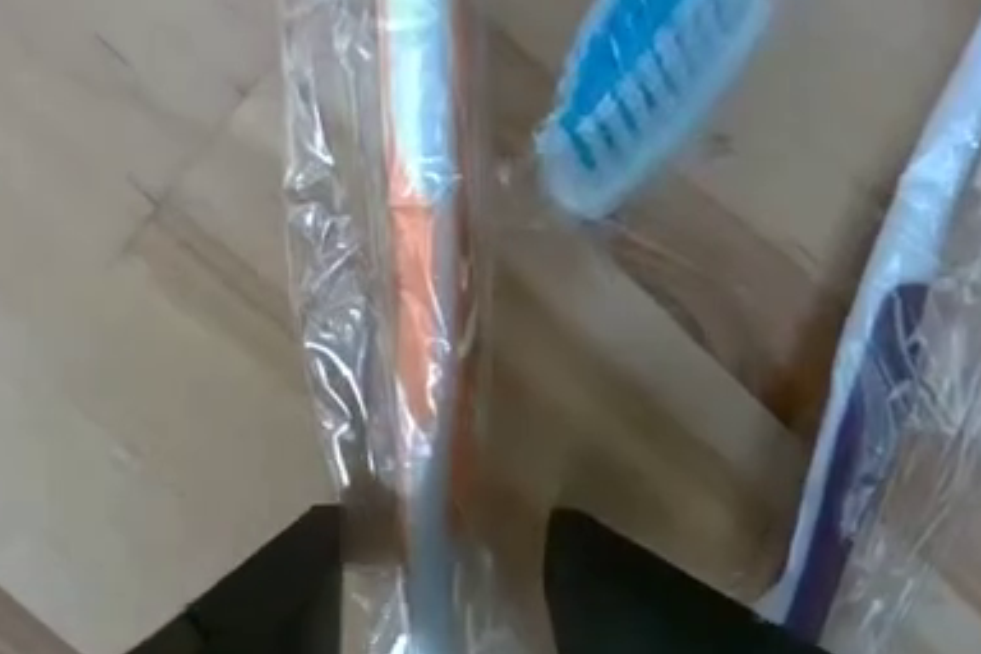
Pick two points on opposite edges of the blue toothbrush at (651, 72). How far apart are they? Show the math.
Actual size ~ 1.7 cm
Edges: (578, 34), (714, 105)
Size in pixels = sqrt((714 - 578)**2 + (105 - 34)**2) = 153 px
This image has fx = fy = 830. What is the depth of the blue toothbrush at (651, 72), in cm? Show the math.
Distance from the camera = focal length * actual size / size in pixels = 830 * 1.7 / 153 = 9.2 cm
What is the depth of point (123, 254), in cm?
10.2
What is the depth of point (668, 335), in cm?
10.0
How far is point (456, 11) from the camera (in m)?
0.09
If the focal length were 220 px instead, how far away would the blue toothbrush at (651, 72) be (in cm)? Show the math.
Distance from the camera = focal length * actual size / size in pixels = 220 * 1.7 / 153 = 2.4 cm
